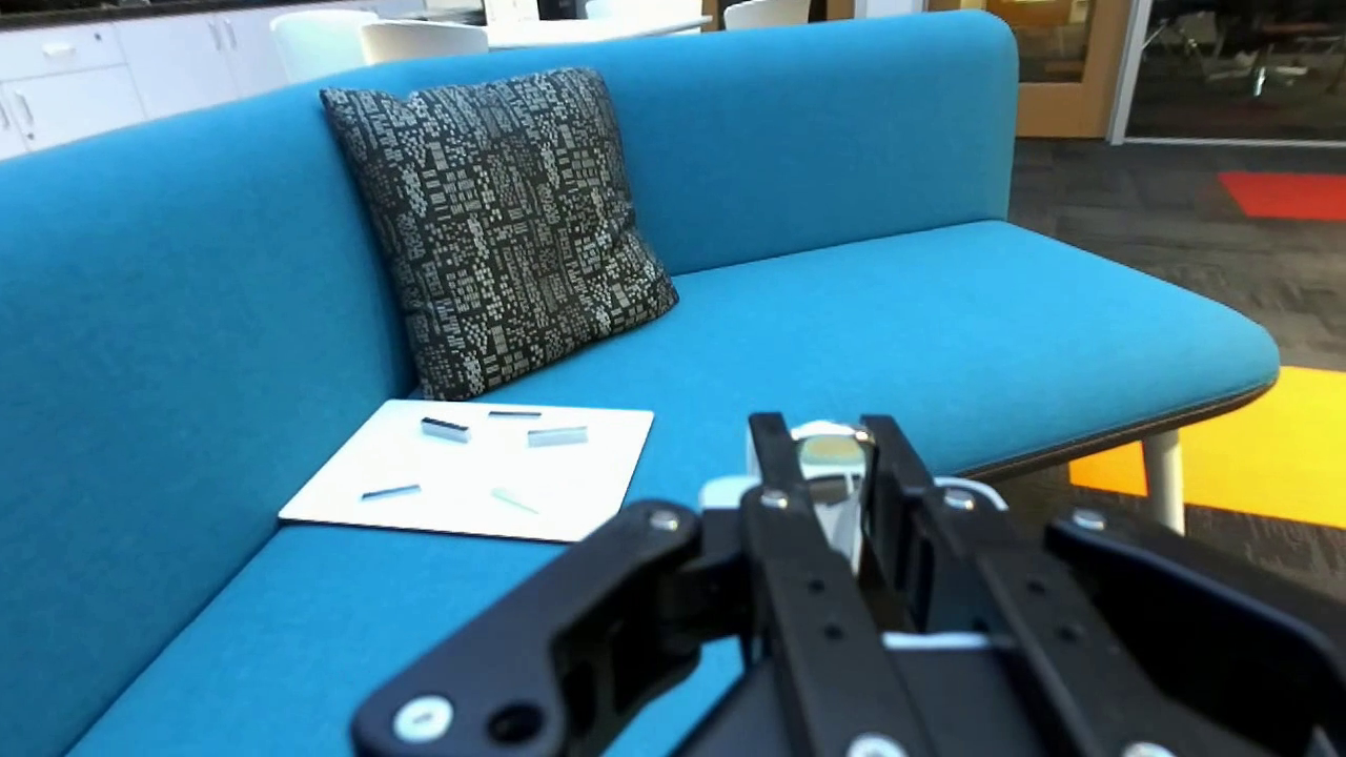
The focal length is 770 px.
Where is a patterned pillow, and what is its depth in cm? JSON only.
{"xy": [488, 166], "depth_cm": 82.8}
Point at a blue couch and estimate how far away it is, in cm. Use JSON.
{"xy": [207, 629], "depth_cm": 56.1}
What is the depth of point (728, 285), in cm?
106.1
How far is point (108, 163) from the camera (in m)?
0.548
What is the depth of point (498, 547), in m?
0.620
